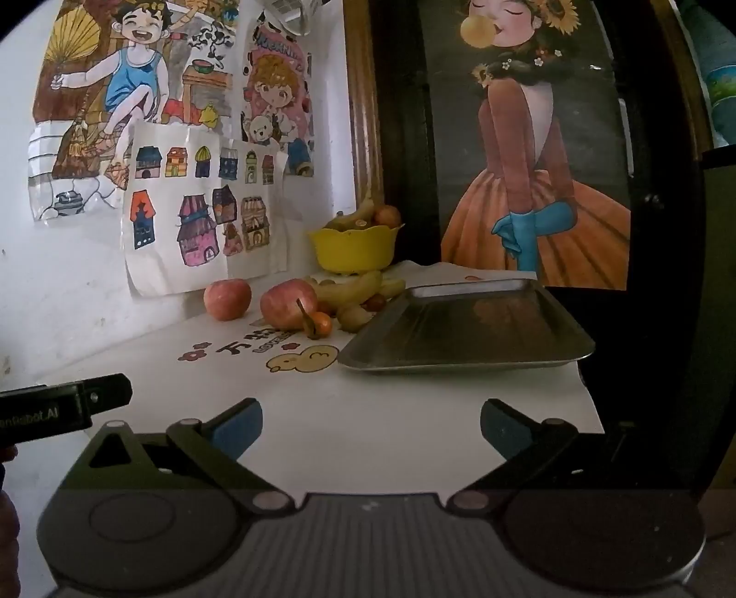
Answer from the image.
Next, the distance between the point at (336,326) and the point at (256,41). Give it in centimetres. Tell me briefly.
It comes to 62.3 cm.
How far off is the point at (535,232) from whoever took this picture? Give it in centimetres. Tell me briefly.
88.2 cm, roughly.
What's the as-the-crow-flies distance from the point at (146,136) to the point at (214,245)? Give it in centimetres. Tell me briefly.
Roughly 21.3 cm.
How far does the point at (333,261) sit from the point at (535,232)? Give it in centimetres. Tell me briefly.
Around 59.6 cm, point to point.
Between the point at (297,458) and the point at (214,245), what's closest to the camera? Tell me briefly.
The point at (297,458), it seems.
What distance separates the point at (146,136) from the camera? Give it in centimetres. Tell me briefly.
It's 34.9 cm away.
